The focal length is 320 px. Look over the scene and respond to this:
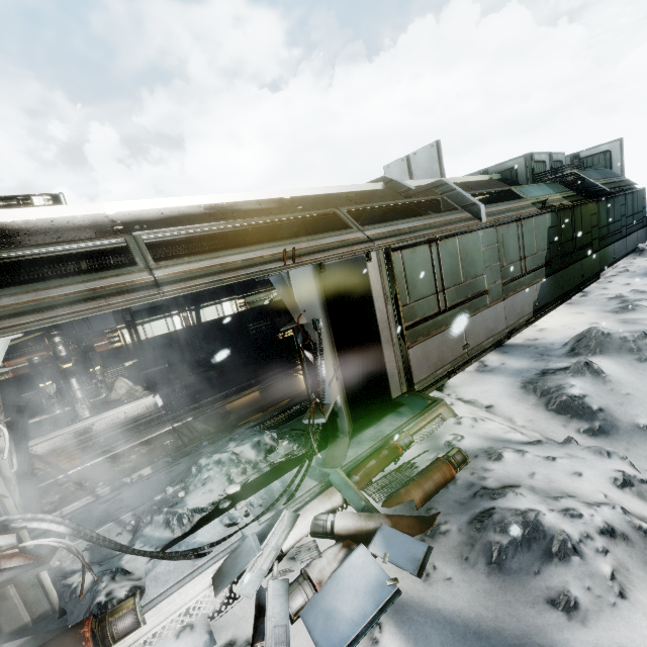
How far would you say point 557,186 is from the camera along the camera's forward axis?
11.8 m

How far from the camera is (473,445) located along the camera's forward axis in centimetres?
447

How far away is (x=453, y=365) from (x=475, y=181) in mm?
8666

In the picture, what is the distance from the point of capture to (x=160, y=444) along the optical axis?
720 cm

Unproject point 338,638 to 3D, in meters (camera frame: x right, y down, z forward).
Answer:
(0.12, 2.54, 2.61)

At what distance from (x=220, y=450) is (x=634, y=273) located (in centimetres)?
1507

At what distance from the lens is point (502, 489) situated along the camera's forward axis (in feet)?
11.1

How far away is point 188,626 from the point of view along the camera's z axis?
9.80 ft

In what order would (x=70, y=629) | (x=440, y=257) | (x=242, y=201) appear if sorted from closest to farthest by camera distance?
(x=70, y=629), (x=440, y=257), (x=242, y=201)

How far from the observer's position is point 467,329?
6.98 metres

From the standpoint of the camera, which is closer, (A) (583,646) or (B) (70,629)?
(A) (583,646)

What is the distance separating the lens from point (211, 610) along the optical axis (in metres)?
3.11

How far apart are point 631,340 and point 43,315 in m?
8.78

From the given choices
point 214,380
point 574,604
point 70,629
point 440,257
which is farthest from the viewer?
point 214,380

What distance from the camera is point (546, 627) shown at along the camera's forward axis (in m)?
2.44

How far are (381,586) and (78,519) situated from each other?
5.10m

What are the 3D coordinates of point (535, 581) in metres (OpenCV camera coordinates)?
(1.75, 2.13, 2.67)

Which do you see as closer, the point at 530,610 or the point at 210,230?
the point at 530,610

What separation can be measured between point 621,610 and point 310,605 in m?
2.37

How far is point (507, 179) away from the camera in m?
13.3

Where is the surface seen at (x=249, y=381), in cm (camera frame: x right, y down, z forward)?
(-230, 180, 999)

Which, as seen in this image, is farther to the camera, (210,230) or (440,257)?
(440,257)

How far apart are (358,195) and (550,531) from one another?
7.80 meters
